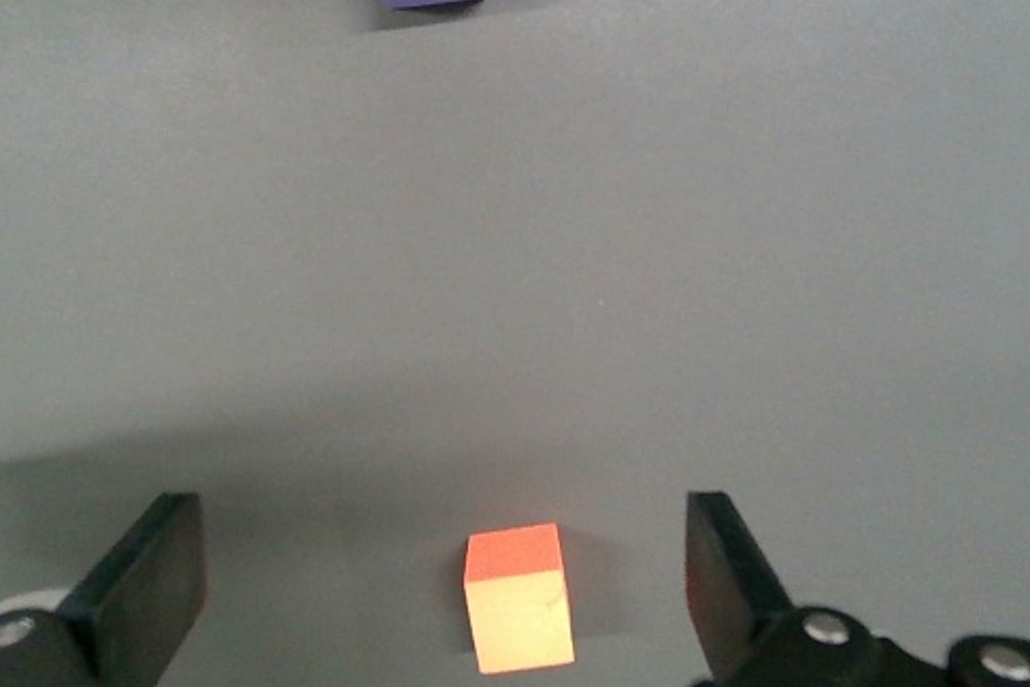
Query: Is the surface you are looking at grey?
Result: Yes, the surface is grey.
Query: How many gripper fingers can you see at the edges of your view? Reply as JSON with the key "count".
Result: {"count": 2}
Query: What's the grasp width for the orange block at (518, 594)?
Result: About 6.3 cm
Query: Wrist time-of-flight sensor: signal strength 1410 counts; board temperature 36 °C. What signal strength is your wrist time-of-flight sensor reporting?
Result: The wrist time-of-flight sensor is reporting a signal strength of 1410 counts.
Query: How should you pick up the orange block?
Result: Centre the open gripper fingers on either side of the block, then close them gently on its opposite sides before lifting.
